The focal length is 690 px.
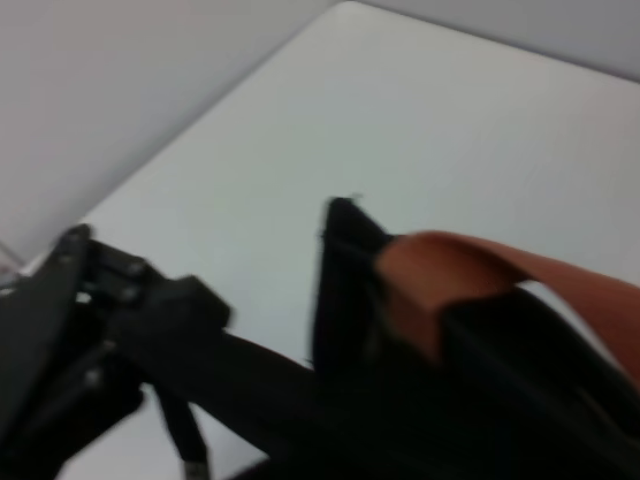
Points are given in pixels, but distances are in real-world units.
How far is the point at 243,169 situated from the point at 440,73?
0.188 m

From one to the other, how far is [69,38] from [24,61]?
0.141 feet

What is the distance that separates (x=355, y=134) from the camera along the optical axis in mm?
584

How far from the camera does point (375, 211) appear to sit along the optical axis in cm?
51.5

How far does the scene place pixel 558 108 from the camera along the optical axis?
1.643 ft

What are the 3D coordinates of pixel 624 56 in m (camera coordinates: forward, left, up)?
(0.499, -0.216, 0.130)

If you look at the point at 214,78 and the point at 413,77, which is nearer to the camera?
the point at 413,77

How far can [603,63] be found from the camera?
518 mm

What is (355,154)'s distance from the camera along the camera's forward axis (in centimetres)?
56.6

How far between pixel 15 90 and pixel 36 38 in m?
0.048

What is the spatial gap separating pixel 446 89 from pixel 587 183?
16.5 centimetres

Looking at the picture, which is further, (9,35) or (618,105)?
(9,35)

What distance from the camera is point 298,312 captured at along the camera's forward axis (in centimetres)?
48.3

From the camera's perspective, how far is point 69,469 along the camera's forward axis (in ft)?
1.596

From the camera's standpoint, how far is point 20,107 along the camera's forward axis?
24.58 inches

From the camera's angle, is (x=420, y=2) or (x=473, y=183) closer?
(x=473, y=183)

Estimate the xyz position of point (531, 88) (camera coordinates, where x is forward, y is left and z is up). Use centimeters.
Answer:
(52.8, -15.9, 11.4)

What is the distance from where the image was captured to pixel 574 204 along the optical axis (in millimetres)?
442

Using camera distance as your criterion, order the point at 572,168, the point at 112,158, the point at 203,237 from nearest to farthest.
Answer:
the point at 572,168 < the point at 203,237 < the point at 112,158

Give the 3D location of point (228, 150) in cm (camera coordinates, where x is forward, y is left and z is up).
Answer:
(64.6, 8.4, 8.3)

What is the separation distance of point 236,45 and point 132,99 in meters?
0.120

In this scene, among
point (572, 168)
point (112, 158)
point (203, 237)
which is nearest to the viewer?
point (572, 168)

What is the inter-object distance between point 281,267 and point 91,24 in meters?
0.292
